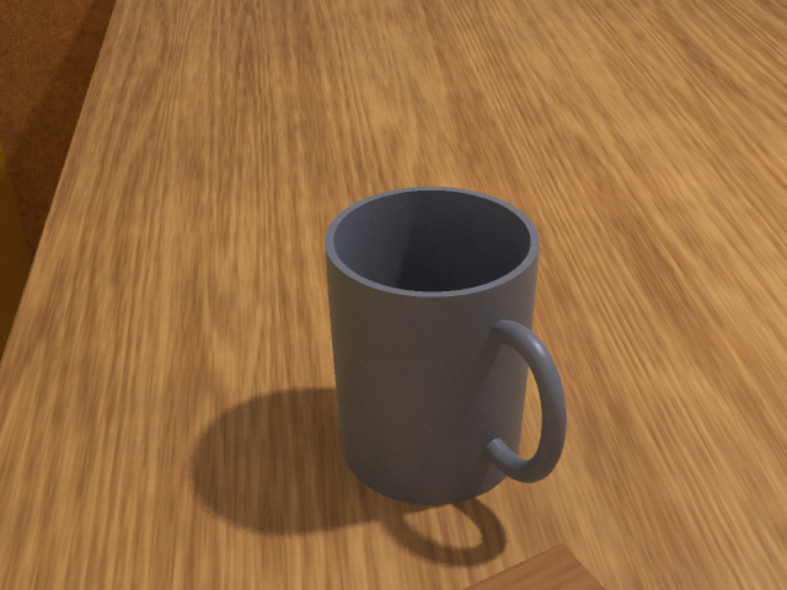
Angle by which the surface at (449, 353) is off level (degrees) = 89
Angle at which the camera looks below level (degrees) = 34
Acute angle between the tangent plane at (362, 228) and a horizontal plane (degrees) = 90
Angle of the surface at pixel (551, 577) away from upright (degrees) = 90
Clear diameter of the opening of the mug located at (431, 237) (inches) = 3.3
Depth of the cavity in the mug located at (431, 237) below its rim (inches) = 4.3
